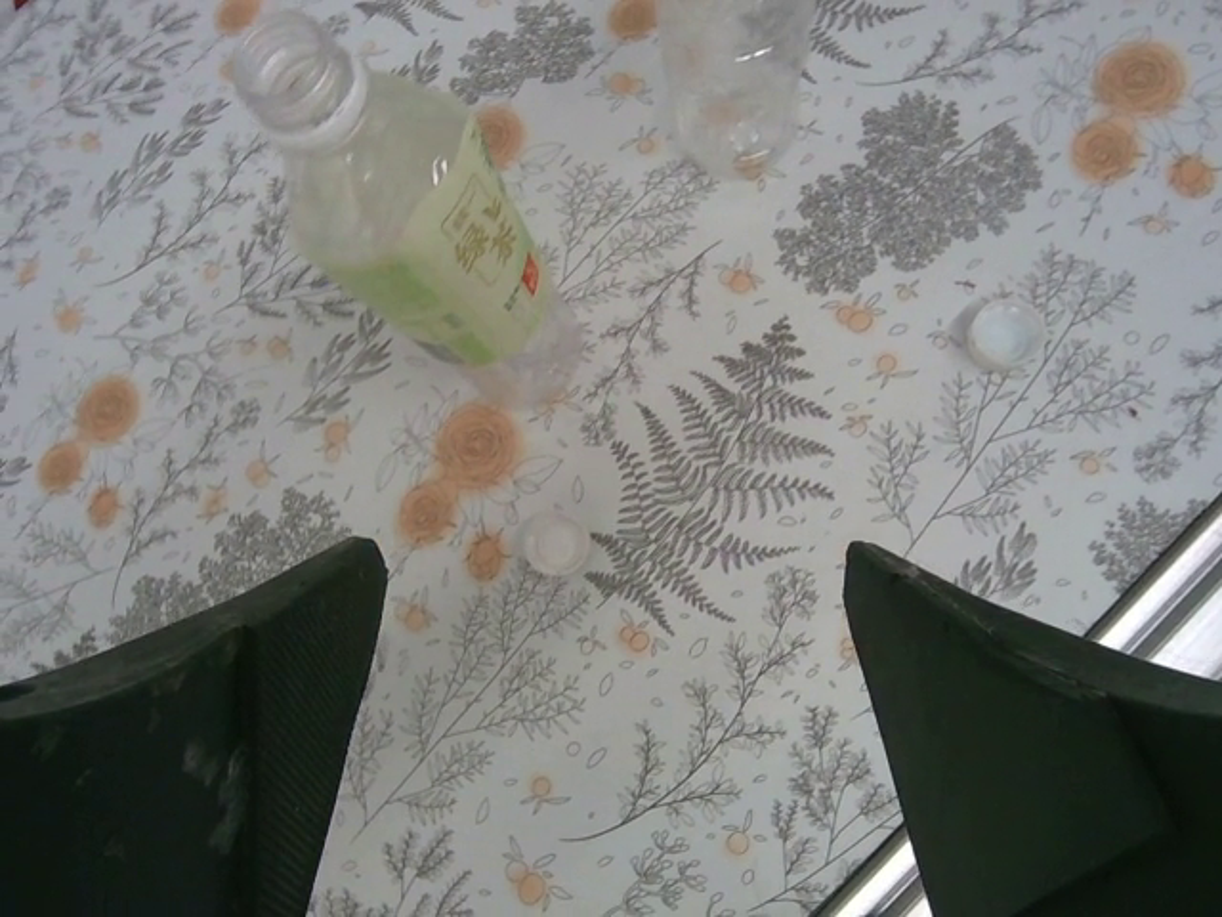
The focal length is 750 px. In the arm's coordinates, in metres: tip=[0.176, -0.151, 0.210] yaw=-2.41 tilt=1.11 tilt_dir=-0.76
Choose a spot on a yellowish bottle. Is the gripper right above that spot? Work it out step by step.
Yellowish bottle: at (401, 209)
Where the gripper would land: (687, 604)
Error right in the picture ≈ -0.064 m
Error up in the picture ≈ 0.101 m
Picture right, in the arm's axes = (cos(yaw), sin(yaw)) = (cos(-2.41), sin(-2.41)) = (-0.744, -0.668)
Picture up, in the arm's axes = (-sin(yaw), cos(yaw)) = (0.668, -0.744)
Move = error right × picture right + error up × picture up = -0.064 × (-0.744, -0.668) + 0.101 × (0.668, -0.744) = (0.115, -0.032) m
New position = tip + move = (0.176, -0.151) + (0.115, -0.032) = (0.291, -0.183) m
Length of the move = √(0.115² + (-0.032)²) = 0.119 m
Lined up (within 0.02 m)? 0.119 ≥ 0.02, so no
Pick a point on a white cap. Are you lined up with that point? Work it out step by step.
White cap: at (554, 543)
Where the gripper would land: (687, 604)
Error right in the picture ≈ -0.062 m
Error up in the picture ≈ 0.029 m
Picture right, in the arm's axes = (cos(yaw), sin(yaw)) = (cos(-2.41), sin(-2.41)) = (-0.744, -0.668)
Picture up, in the arm's axes = (-sin(yaw), cos(yaw)) = (0.668, -0.744)
Move = error right × picture right + error up × picture up = -0.062 × (-0.744, -0.668) + 0.029 × (0.668, -0.744) = (0.066, 0.020) m
New position = tip + move = (0.176, -0.151) + (0.066, 0.020) = (0.242, -0.131) m
Length of the move = √(0.066² + 0.020²) = 0.069 m
Lined up (within 0.02 m)? 0.069 ≥ 0.02, so no
